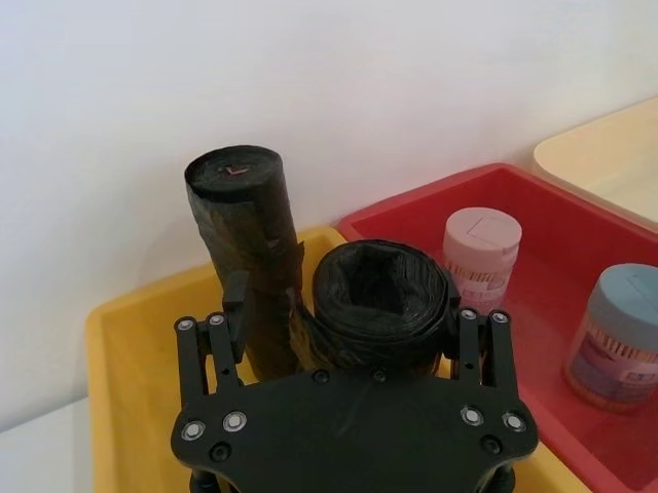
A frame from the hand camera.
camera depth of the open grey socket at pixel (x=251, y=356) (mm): Open grey socket not visible
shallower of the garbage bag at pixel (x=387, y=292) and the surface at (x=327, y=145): garbage bag at pixel (x=387, y=292)
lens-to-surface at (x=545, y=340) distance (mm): 286
